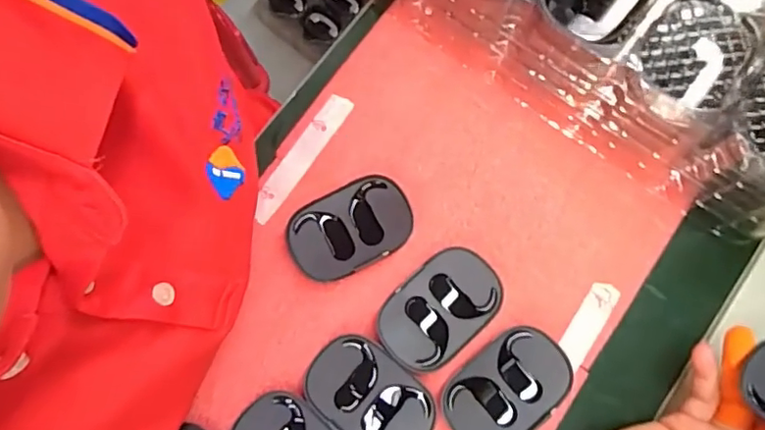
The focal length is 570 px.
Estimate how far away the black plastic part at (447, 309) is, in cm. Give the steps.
Edges: (391, 354), (488, 264)
Real size ≈ 9.2 cm
Apparent size = √((488 − 391)² + (354 − 264)²) = 132 px
Depth = focal length × real size / apparent size = 570 × 9.2 / 132 = 39.7 cm
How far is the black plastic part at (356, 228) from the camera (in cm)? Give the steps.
Edges: (292, 258), (407, 200)
Real size ≈ 9.2 cm
Apparent size = √((407 − 292)² + (258 − 200)²) = 129 px
Depth = focal length × real size / apparent size = 570 × 9.2 / 129 = 40.7 cm
